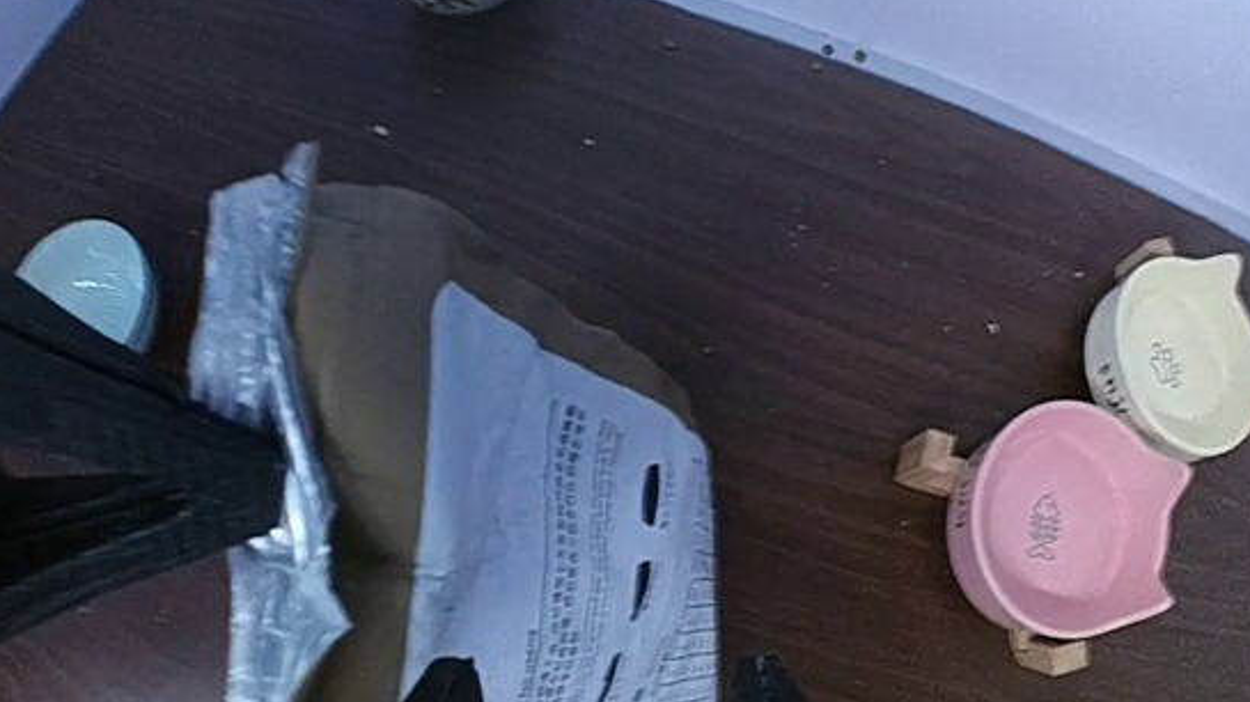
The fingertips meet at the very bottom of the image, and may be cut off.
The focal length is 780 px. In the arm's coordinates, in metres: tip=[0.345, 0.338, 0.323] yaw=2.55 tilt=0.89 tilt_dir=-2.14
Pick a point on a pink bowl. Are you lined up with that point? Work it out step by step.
Pink bowl: at (1063, 508)
Going straight down, the gripper lands at: (620, 667)
Gap right in the picture ~ 0.246 m
Gap up in the picture ~ 0.055 m
Picture right, in the arm's axes = (cos(yaw), sin(yaw)) = (cos(2.55), sin(2.55)) = (-0.830, 0.558)
Picture up, in the arm's axes = (-sin(yaw), cos(yaw)) = (-0.558, -0.830)
Move = gap right * picture right + gap up * picture up = 0.246 * (-0.830, 0.558) + 0.055 * (-0.558, -0.830) = (-0.235, 0.092) m
Target = tip + move = (0.345, 0.338) + (-0.235, 0.092) = (0.110, 0.430) m
Distance to move = sqrt((-0.235)**2 + 0.092**2) = 0.252 m
Lined up (within 0.02 m)? 0.252 >= 0.02, so no
